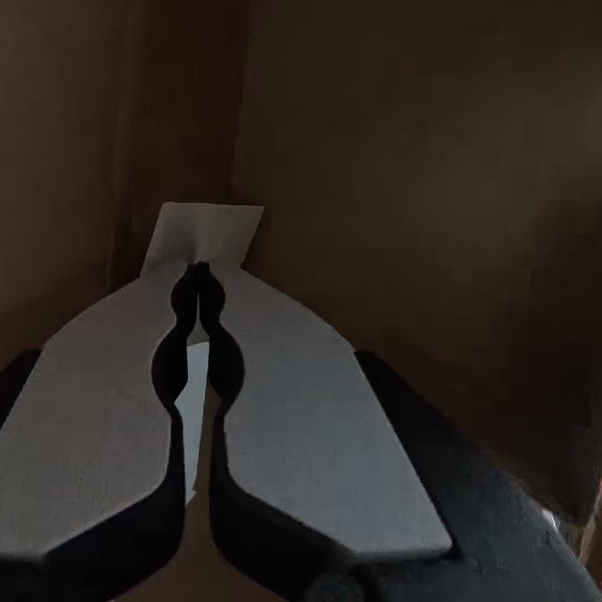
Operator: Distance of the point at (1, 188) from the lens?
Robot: Roughly 95 mm
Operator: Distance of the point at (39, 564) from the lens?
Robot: Roughly 58 mm
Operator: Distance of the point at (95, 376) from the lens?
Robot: Roughly 85 mm
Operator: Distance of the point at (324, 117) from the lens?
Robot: Roughly 163 mm
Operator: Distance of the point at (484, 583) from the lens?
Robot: Roughly 66 mm
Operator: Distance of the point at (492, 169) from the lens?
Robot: Roughly 144 mm
